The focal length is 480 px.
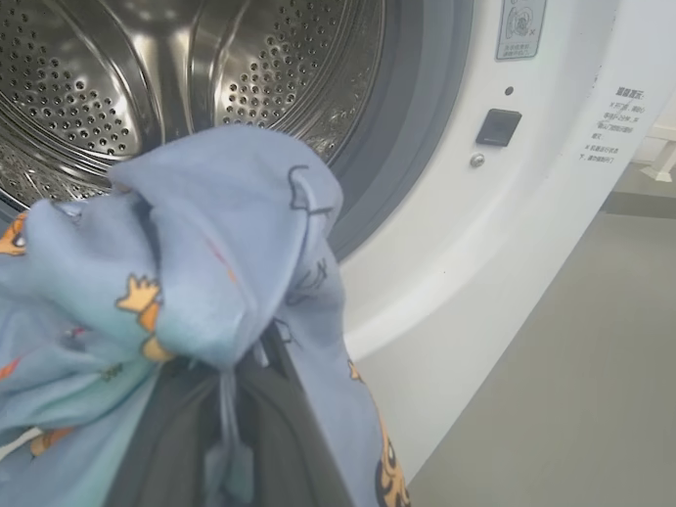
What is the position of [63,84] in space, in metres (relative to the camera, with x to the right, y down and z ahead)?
(-0.287, -0.178, 0.455)

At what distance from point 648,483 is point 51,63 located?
88.2 centimetres

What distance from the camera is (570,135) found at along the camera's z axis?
0.29 metres

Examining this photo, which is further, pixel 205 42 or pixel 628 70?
pixel 205 42

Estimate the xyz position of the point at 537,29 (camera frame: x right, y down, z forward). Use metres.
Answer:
(0.101, -0.114, 0.259)

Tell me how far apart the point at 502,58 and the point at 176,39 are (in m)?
0.35

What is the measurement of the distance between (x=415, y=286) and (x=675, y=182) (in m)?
1.35

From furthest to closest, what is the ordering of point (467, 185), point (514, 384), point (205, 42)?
1. point (514, 384)
2. point (205, 42)
3. point (467, 185)

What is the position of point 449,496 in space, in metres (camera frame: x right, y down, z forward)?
(0.125, 0.279, 0.607)

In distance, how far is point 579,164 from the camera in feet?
1.02

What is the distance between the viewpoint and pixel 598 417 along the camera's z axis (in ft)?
2.55

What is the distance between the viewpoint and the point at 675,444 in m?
0.77

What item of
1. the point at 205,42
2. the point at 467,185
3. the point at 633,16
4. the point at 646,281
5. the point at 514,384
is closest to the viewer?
the point at 633,16

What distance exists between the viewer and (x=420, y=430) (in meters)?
0.48

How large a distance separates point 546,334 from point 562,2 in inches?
29.14

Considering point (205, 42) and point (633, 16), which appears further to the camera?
point (205, 42)

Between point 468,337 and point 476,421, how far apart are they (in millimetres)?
361

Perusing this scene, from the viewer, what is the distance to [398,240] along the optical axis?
1.088 feet

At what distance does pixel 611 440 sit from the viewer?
74.9cm

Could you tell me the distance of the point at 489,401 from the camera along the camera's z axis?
2.441 feet

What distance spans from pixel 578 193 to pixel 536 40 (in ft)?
0.35

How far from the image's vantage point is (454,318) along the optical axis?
14.80 inches

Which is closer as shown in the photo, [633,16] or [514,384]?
[633,16]
